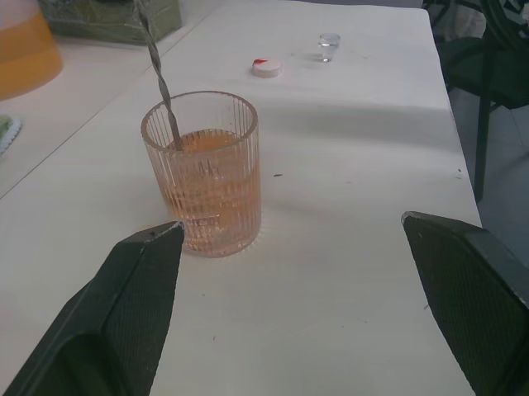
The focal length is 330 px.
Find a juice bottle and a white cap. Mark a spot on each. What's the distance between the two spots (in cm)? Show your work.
Juice bottle: at (30, 59), depth ≈ 38.5 cm
White cap: at (265, 68), depth ≈ 41.7 cm
Gap across the image ≈ 28.2 cm
Depth gap = 41.7 - 38.5 = 3.2 cm
Distance = sqrt(gap across the image^2 + depth gap^2) = sqrt(28.2^2 + 3.2^2) = 28.4 cm
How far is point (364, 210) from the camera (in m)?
0.261
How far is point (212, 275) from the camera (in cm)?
22.5
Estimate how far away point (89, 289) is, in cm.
6.3
